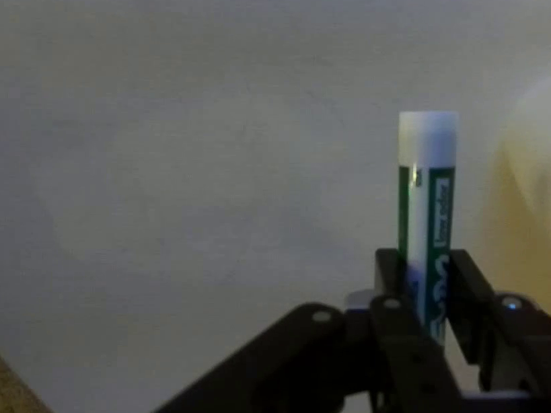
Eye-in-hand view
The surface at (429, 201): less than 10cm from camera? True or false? false
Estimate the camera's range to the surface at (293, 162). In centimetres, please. Depth: 26.1cm.
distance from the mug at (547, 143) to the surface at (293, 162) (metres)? About 0.124m apart.
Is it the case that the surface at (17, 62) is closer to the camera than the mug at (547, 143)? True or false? false
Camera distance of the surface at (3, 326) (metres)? The surface at (3, 326) sits about 0.323m away.
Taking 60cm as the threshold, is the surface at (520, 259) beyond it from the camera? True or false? false
